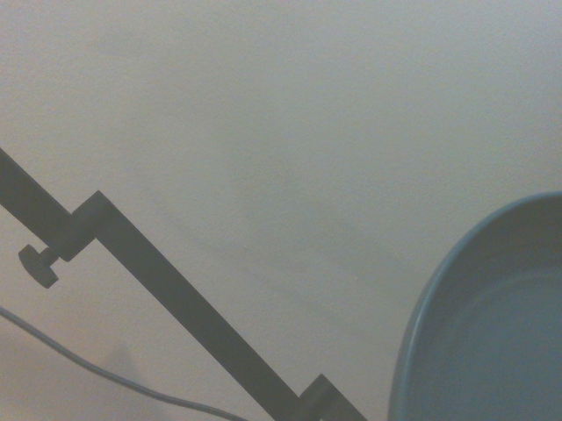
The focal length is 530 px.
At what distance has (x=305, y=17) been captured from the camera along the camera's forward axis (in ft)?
1.756

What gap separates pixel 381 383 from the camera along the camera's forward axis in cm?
63.8

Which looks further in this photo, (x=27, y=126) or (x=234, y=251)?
(x=234, y=251)

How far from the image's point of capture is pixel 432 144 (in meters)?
0.605

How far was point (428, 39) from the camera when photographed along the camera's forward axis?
583mm

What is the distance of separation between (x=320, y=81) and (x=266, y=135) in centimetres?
8.1

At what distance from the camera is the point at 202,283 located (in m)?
0.550

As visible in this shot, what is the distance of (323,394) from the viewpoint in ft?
1.400

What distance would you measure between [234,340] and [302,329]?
0.189 m

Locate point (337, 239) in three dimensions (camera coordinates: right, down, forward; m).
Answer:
(0.066, 0.026, 0.588)

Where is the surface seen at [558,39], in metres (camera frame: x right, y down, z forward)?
(0.333, -0.211, 0.636)

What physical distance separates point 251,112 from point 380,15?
0.569 ft

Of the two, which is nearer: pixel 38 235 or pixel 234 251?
pixel 38 235

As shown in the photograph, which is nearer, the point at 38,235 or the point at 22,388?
the point at 38,235

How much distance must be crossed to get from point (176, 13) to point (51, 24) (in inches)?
4.28

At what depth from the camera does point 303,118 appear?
1.811 ft

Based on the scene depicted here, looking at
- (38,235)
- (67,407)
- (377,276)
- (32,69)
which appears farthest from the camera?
(377,276)

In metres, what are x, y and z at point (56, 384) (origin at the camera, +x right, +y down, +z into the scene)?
(-0.218, 0.165, 0.526)

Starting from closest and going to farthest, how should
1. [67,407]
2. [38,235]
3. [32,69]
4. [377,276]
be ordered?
[38,235] → [32,69] → [67,407] → [377,276]

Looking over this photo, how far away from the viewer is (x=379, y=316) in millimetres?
619

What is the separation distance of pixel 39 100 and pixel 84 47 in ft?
0.202

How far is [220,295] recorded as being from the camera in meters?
0.558

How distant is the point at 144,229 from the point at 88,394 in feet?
0.577
